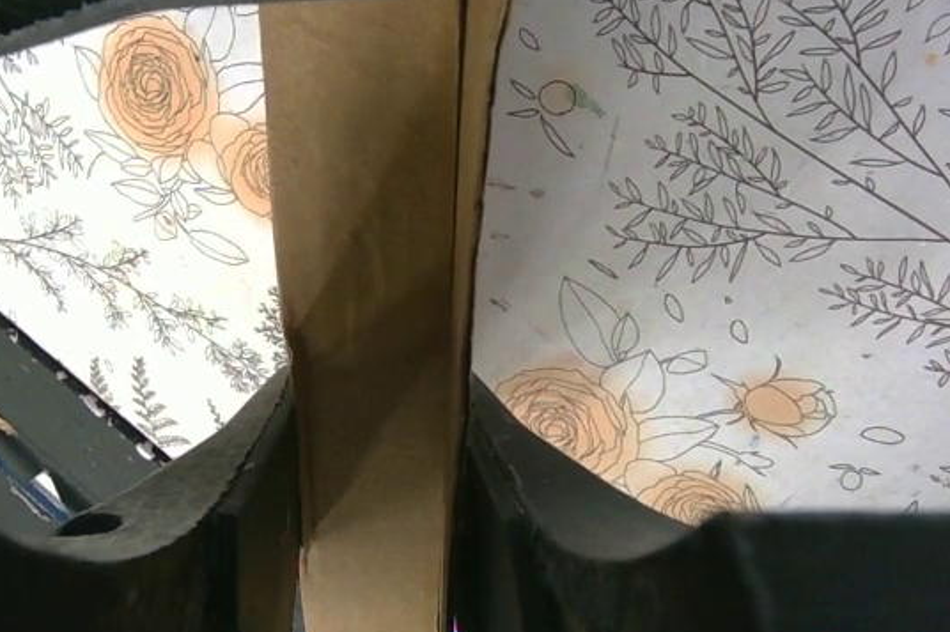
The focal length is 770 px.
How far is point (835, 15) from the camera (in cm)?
15.0
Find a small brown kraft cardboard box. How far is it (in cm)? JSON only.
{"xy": [380, 62], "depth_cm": 9.4}
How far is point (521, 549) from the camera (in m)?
0.072
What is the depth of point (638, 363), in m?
0.192
